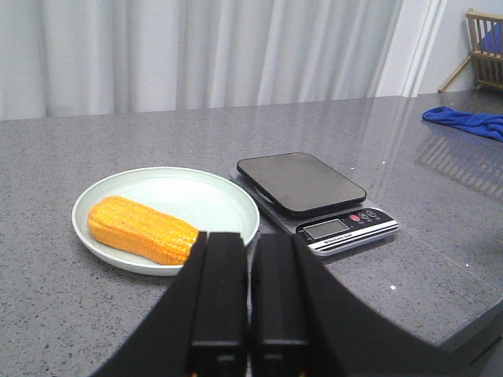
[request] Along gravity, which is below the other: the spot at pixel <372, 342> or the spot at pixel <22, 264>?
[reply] spot at pixel <22, 264>
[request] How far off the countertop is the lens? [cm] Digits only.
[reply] 26.2
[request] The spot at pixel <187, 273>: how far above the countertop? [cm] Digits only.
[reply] 19.9
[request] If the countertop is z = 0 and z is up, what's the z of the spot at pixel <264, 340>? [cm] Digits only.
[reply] 19.9
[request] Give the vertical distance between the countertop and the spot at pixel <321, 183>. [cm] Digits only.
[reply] 3.5
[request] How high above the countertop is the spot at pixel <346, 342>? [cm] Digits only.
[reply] 21.0
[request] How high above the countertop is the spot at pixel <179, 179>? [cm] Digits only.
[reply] 1.5
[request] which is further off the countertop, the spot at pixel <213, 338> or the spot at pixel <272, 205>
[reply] spot at pixel <213, 338>
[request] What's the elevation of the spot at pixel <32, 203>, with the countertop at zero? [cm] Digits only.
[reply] 0.0
